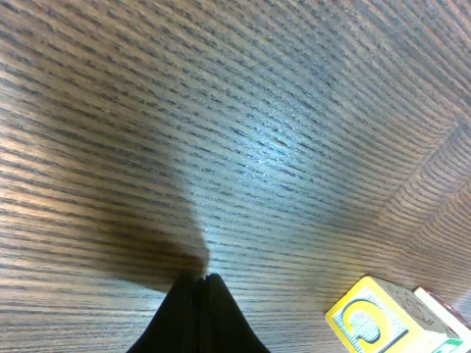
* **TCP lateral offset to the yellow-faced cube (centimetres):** right: 7.4
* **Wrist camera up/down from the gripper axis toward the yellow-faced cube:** down
